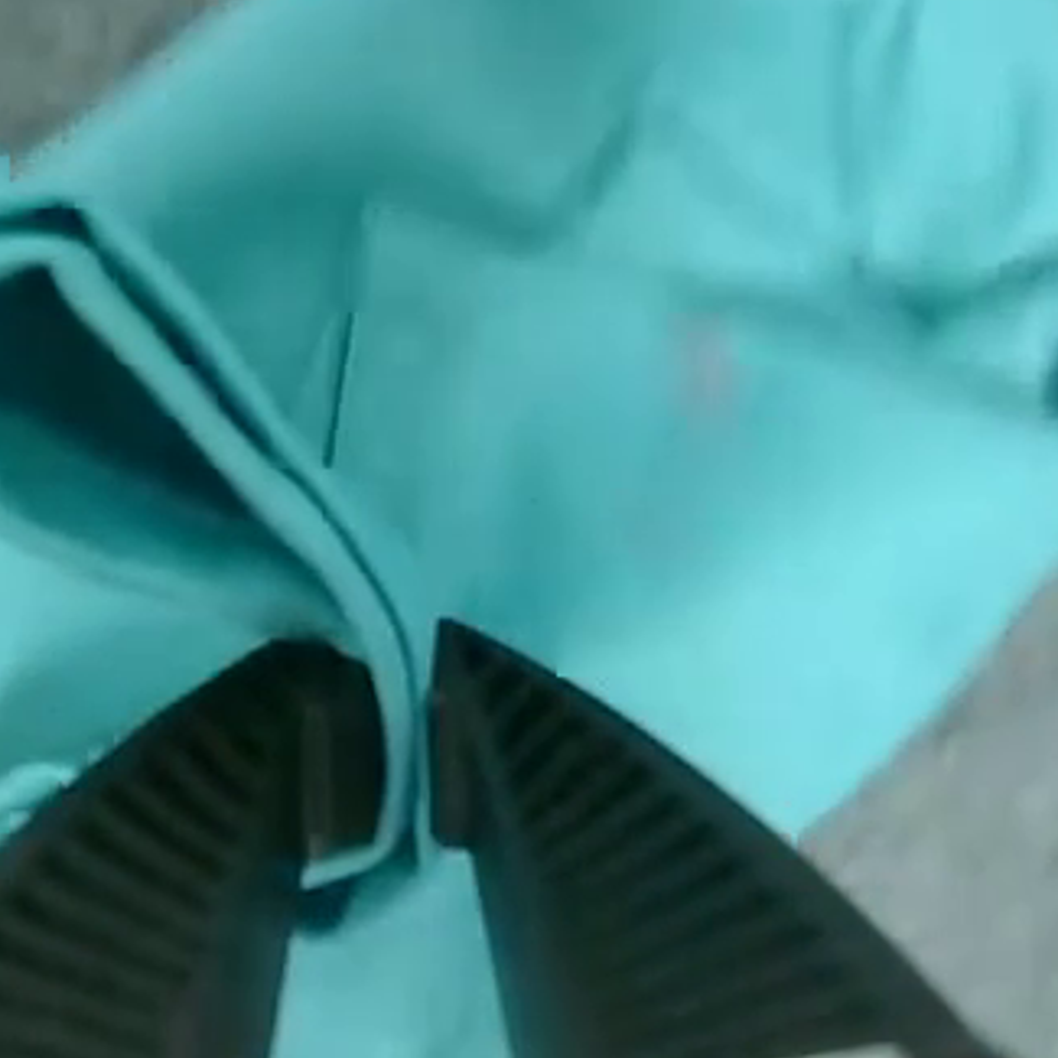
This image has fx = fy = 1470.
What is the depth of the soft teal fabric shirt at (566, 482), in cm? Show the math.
Physical span ~ 12.0 cm
Edge pixels: (165, 57), (855, 789)
Apparent span = sqrt((855 - 165)**2 + (789 - 57)**2) = 1006 px
Distance = focal length * physical span / apparent span = 1470 * 12.0 / 1006 = 17.5 cm
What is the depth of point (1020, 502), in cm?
16.8
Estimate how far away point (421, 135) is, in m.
0.171
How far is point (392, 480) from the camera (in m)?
0.177
